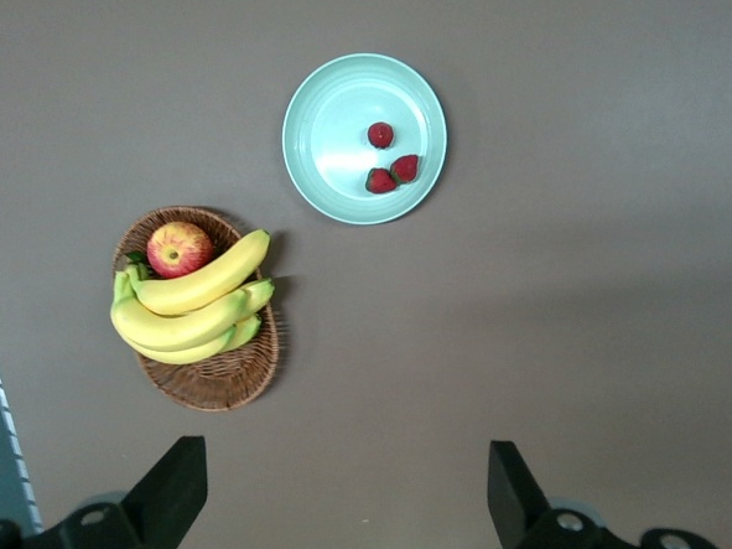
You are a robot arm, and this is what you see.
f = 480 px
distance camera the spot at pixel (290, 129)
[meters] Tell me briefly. The distance from the camera to the spot at pixel (290, 129) is 0.589 meters.
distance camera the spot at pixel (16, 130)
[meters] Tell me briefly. The distance from the camera to the spot at pixel (16, 130) is 0.654 meters.
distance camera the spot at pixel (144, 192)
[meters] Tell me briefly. The distance from the camera to the spot at pixel (144, 192) is 0.647 meters.
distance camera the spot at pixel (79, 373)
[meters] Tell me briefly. The distance from the camera to the spot at pixel (79, 373) is 0.705 meters.
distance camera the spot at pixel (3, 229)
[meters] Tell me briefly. The distance from the camera to the spot at pixel (3, 229) is 0.681 meters.
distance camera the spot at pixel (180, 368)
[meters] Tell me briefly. The distance from the camera to the spot at pixel (180, 368) is 0.664 meters.
